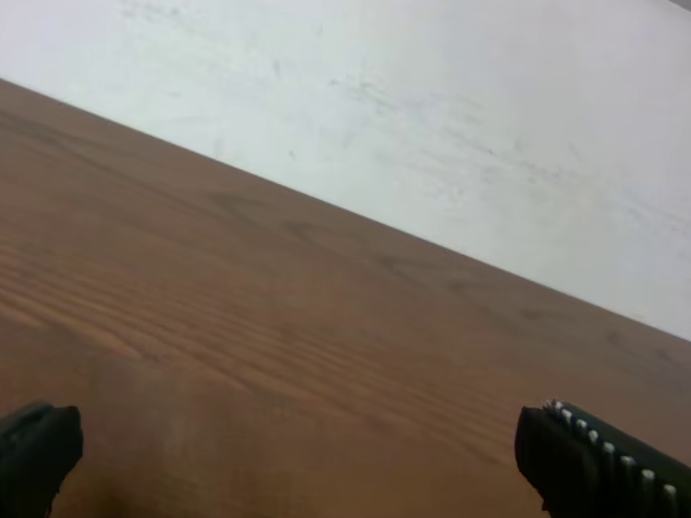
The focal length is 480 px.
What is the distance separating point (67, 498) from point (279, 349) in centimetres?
17.5

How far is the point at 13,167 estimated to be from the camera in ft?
1.31

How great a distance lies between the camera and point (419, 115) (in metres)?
0.58

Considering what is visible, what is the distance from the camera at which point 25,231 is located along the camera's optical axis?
1.121ft

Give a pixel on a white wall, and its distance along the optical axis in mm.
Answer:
(491,114), 581 mm

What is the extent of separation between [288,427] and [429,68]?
42.7cm

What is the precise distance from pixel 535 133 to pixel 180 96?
0.43 metres

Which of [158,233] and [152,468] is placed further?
[158,233]

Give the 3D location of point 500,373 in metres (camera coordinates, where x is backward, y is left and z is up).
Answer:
(-0.470, -0.146, -0.109)

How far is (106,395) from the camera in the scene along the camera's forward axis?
26.4 cm

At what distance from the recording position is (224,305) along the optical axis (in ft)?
1.23

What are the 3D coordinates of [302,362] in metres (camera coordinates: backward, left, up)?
(-0.361, 0.033, -0.079)

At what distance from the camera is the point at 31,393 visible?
24.4 centimetres

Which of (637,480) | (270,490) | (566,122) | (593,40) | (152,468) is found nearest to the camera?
(637,480)

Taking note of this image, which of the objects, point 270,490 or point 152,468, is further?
point 270,490

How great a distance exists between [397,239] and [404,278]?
9.3 cm

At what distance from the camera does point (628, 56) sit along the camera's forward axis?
1.833 feet

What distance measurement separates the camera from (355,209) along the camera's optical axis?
2.089 feet
